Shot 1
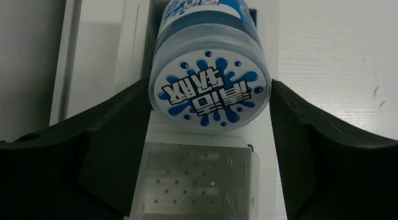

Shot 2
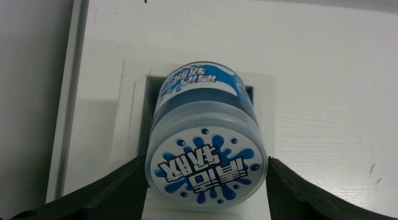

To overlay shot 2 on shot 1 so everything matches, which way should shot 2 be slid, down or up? Up
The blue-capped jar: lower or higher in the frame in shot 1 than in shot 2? Higher
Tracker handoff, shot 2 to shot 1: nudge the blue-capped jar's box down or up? Up
